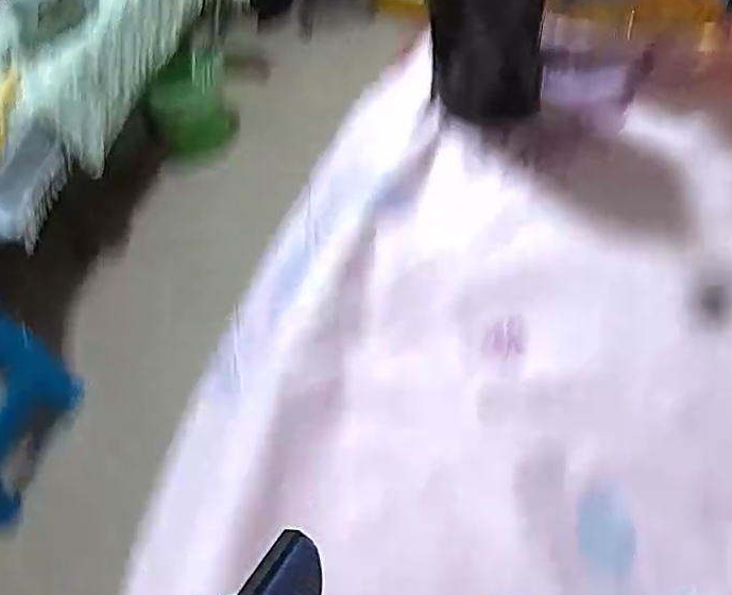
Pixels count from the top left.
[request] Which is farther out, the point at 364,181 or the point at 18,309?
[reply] point at 18,309
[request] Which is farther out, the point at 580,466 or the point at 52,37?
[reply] point at 52,37
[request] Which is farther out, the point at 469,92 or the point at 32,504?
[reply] point at 32,504
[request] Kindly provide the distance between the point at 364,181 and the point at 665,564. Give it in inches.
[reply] 11.7
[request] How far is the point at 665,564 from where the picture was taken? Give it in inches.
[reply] 9.6
